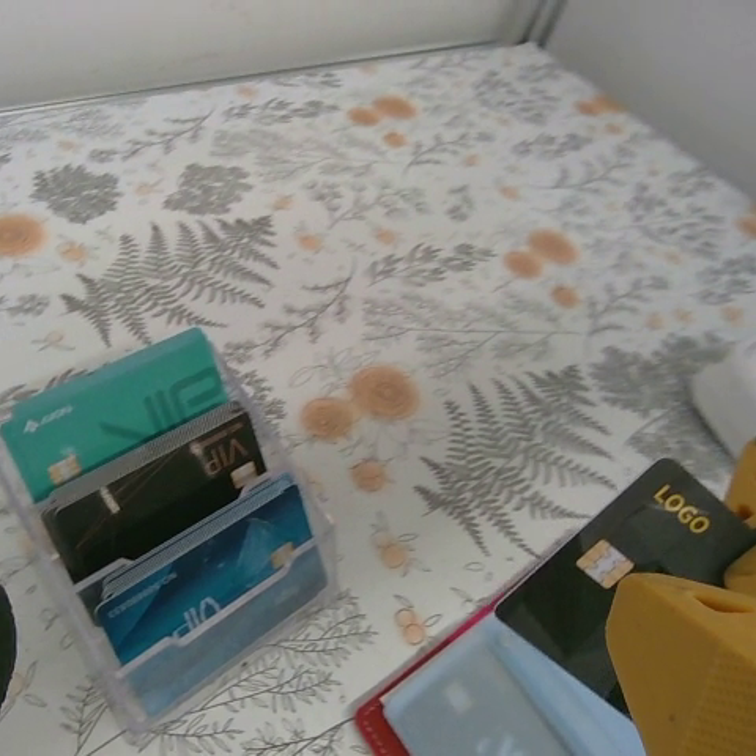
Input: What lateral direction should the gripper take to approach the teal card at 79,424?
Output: Left.
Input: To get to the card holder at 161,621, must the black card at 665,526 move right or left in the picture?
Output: Left.
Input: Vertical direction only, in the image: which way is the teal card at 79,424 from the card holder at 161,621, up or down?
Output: Up.
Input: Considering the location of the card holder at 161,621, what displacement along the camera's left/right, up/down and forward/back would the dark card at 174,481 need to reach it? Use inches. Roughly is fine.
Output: 0 inches left / 2 inches down / 1 inch back.
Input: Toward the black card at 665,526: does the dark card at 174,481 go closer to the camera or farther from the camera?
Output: Closer.
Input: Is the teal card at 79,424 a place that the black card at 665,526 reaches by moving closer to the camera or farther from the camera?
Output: Farther.
